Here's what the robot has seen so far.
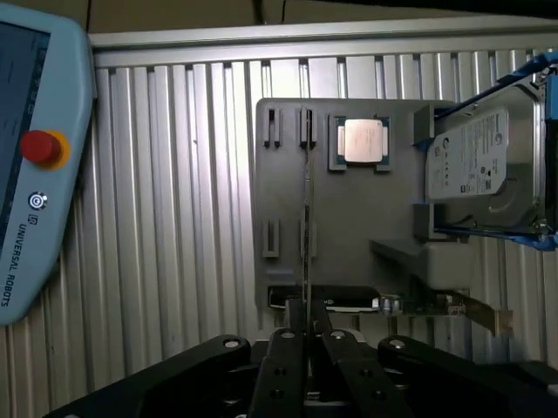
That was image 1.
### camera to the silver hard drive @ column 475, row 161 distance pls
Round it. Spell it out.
Twenty-six centimetres.

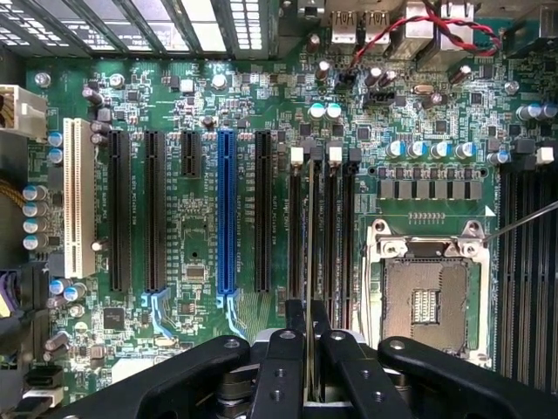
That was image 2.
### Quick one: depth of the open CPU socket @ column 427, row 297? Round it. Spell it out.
Twenty centimetres.

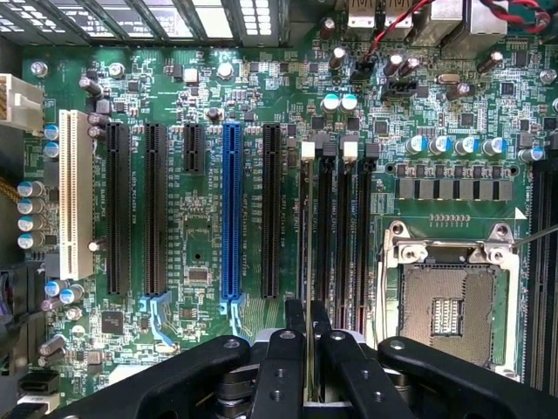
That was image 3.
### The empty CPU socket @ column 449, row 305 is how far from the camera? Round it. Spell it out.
Eighteen centimetres.

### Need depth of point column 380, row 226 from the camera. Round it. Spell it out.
Eighteen centimetres.

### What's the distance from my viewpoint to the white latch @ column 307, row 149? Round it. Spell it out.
Seventeen centimetres.

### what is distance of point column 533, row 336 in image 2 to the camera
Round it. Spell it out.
Twenty centimetres.

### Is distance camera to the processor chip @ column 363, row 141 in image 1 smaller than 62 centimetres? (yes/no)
Yes.

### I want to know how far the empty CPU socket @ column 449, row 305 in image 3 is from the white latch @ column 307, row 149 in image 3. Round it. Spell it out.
Eleven centimetres.

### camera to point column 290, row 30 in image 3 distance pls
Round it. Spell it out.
Eighteen centimetres.

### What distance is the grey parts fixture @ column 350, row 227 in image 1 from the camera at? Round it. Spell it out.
Thirty-five centimetres.

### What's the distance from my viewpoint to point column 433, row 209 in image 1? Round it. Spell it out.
Thirty-two centimetres.

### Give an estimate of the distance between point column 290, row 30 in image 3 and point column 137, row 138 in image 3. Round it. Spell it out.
Ten centimetres.

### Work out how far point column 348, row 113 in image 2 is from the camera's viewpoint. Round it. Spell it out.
Twenty centimetres.

